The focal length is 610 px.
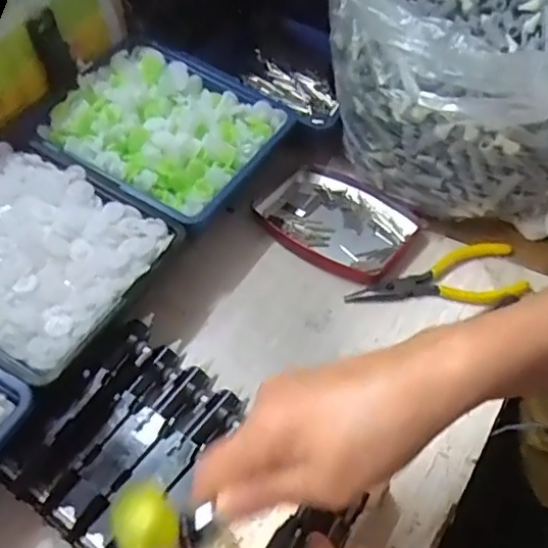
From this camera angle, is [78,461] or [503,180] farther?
[503,180]

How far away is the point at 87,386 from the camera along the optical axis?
0.362 metres

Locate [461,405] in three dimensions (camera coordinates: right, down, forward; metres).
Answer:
(0.075, 0.053, 0.244)

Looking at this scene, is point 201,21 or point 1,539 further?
point 201,21

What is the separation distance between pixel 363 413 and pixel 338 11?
1.121 ft

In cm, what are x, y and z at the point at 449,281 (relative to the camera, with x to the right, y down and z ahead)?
(12.7, 0.5, 44.1)

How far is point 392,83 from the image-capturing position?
1.363 feet

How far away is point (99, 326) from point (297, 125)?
235 mm

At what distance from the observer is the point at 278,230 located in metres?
0.476

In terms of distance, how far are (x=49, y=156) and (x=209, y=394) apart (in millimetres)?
205

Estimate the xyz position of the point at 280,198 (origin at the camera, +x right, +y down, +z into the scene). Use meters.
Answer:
(0.005, -0.063, 0.508)

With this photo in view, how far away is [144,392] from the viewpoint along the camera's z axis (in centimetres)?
38.2

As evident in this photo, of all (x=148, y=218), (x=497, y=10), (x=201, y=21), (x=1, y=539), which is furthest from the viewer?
(x=201, y=21)

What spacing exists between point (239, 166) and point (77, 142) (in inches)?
4.81

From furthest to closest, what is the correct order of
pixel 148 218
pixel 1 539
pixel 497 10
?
pixel 497 10 > pixel 148 218 > pixel 1 539

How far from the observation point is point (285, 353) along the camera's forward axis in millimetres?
418

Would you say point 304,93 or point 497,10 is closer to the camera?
point 497,10

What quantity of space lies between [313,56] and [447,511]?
0.402 m

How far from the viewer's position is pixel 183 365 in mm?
407

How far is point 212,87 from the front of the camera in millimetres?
510

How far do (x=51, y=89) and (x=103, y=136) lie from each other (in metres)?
0.073

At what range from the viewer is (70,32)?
471 millimetres

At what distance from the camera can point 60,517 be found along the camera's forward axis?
33.4 centimetres
